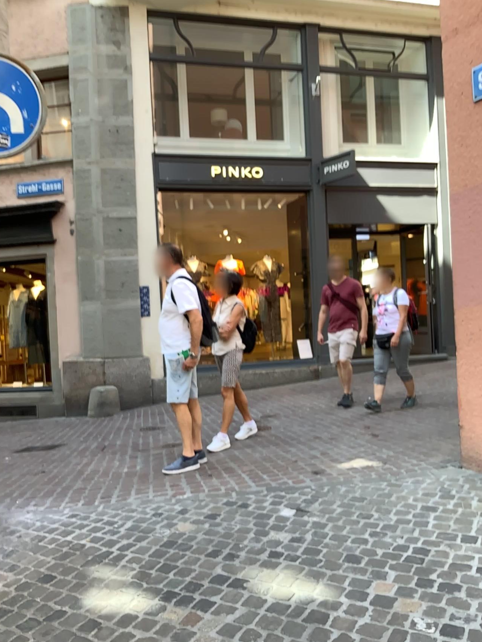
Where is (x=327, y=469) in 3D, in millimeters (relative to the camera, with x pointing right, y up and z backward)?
(610, -1044, -4234)

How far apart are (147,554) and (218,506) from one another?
0.68 metres

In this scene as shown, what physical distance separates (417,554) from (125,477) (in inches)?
91.4

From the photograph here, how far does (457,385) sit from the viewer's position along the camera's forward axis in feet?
13.4

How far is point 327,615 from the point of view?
7.91 feet

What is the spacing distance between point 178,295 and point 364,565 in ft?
8.43

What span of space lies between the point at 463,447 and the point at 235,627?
7.44 feet

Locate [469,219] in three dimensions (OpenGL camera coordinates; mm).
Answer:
(1466, 655, -3932)

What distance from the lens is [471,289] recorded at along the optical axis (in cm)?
391

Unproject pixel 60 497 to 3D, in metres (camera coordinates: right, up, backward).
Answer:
(-1.24, -1.21, -4.10)

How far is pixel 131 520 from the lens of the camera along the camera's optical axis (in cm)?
359

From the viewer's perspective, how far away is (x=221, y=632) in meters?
2.38

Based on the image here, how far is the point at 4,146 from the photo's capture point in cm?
325

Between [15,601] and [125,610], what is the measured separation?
55 centimetres

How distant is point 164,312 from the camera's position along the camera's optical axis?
4.76m

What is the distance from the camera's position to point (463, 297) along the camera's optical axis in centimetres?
396

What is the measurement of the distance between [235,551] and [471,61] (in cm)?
325

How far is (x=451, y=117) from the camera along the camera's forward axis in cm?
393
